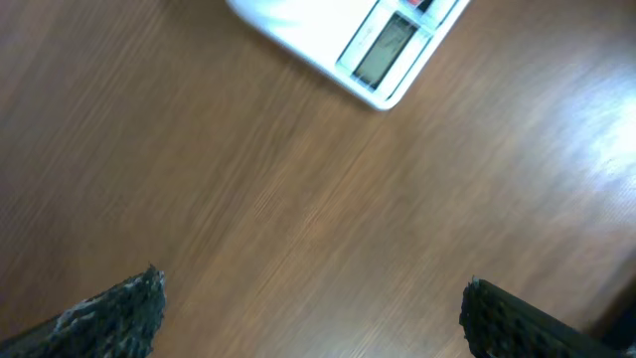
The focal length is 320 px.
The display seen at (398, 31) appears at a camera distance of 26.8cm.
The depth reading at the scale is 26.9cm.
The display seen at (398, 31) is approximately 2.2cm in width.
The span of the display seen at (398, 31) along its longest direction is 6.1cm.
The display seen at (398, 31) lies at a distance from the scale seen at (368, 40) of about 2.7cm.
